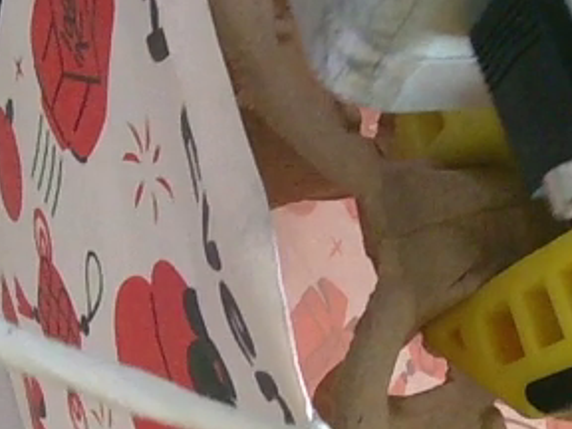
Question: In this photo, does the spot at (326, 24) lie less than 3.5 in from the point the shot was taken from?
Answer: Yes

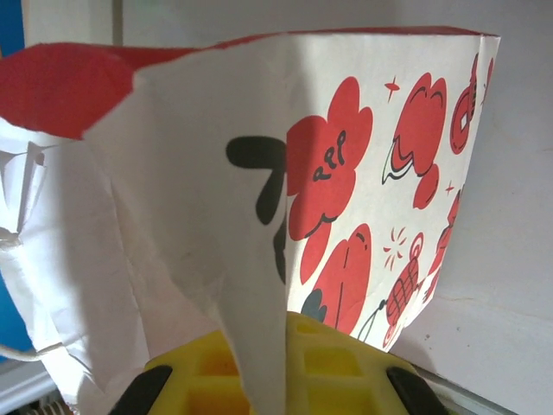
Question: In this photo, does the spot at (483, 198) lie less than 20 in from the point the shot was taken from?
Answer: Yes

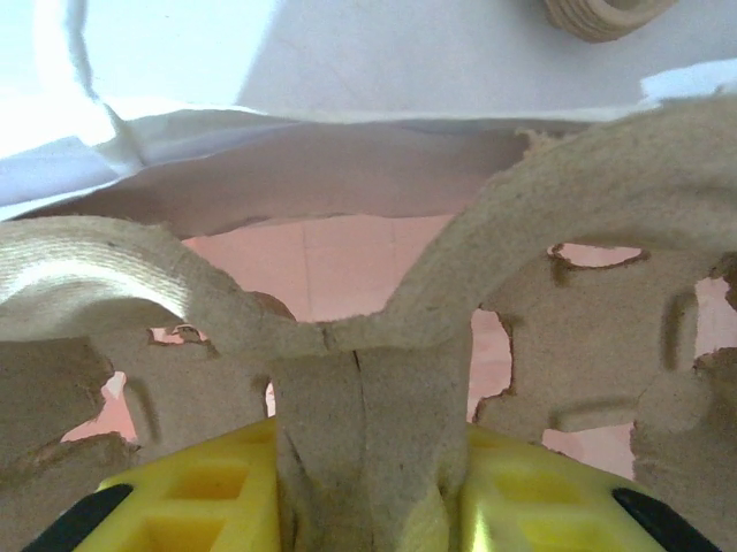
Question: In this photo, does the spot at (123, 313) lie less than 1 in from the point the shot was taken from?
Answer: No

